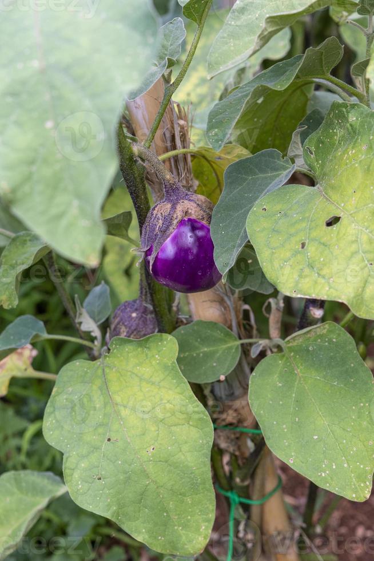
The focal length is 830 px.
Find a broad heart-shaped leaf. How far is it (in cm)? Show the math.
Location: (136, 443)
Edges: (100, 359), (184, 555)
Apparent size = sqrt((184 - 100)^2 + (555 - 359)^2) = 213 px
Actual size: about 15.9 cm
Depth = focal length * actual size / apparent size = 830 * 15.9 / 213 = 62.0 cm
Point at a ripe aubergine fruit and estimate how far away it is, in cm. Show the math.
Location: (180, 241)
Edges: (172, 182), (188, 292)
Apparent size = sqrt((188 - 172)^2 + (292 - 182)^2) = 111 px
Actual size: about 8.0 cm
Depth = focal length * actual size / apparent size = 830 * 8.0 / 111 = 59.8 cm
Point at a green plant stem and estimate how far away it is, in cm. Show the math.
Location: (142, 213)
Edges: (121, 124), (166, 332)
Apparent size = sqrt((166 - 121)^2 + (332 - 124)^2) = 213 px
Actual size: about 15.8 cm
Depth = focal length * actual size / apparent size = 830 * 15.8 / 213 = 61.6 cm
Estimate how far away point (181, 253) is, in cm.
58.9
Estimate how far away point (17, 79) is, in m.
0.431
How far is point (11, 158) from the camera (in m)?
0.420
